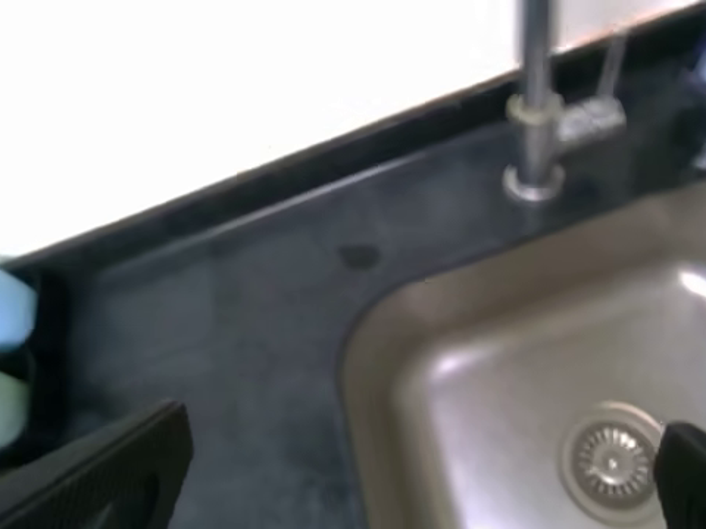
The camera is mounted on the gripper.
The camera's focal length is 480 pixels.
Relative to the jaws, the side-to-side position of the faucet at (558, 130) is 82 mm right.
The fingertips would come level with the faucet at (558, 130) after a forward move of 306 mm.
